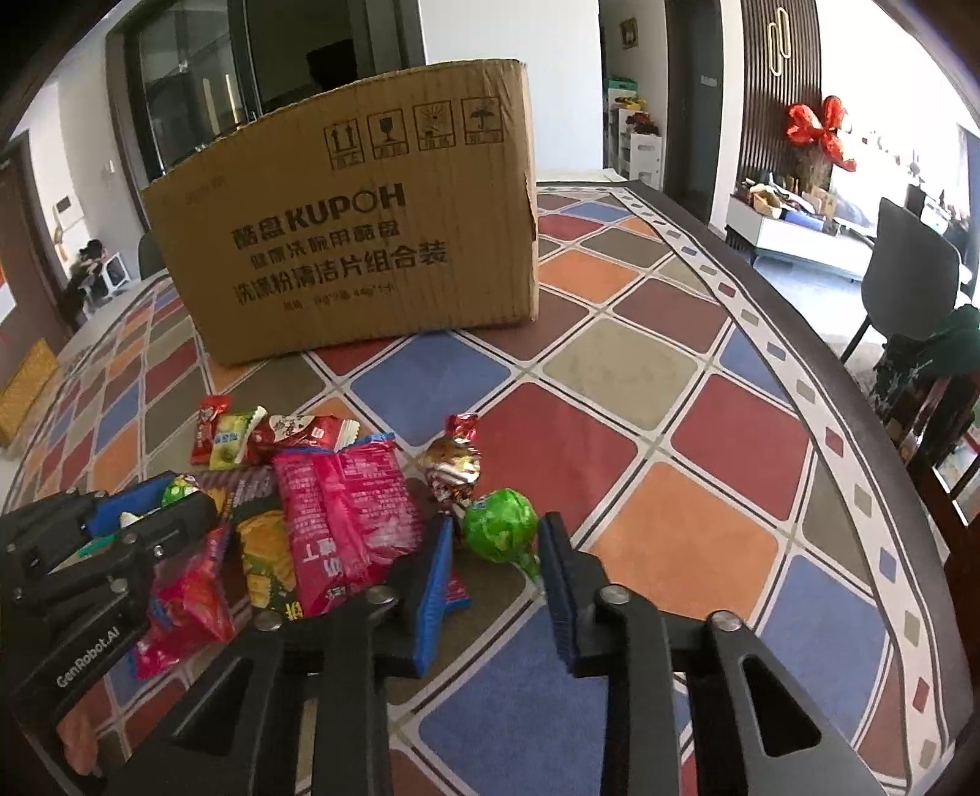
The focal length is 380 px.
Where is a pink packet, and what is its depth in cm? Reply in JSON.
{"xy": [331, 562], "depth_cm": 10.6}
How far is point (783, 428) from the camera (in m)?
0.153
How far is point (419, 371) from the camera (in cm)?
20.2
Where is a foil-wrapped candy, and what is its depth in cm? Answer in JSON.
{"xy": [451, 463], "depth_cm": 13.8}
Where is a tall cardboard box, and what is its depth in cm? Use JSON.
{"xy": [372, 208], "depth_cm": 15.6}
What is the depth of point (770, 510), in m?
0.127
